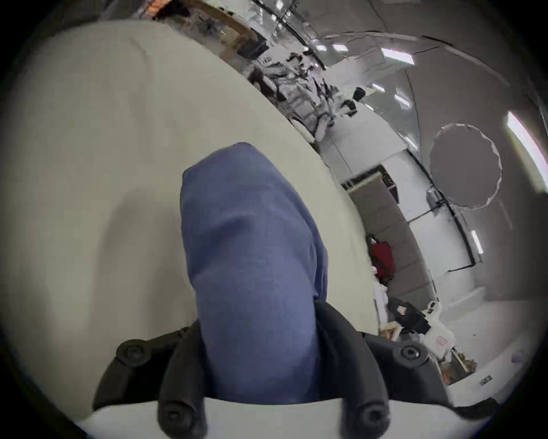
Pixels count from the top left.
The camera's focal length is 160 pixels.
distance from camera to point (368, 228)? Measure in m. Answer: 1.110
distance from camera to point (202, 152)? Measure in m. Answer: 0.195
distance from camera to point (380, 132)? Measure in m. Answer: 2.420
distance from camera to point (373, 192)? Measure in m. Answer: 1.204
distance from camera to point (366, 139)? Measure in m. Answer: 2.593
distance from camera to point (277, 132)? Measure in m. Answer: 0.533
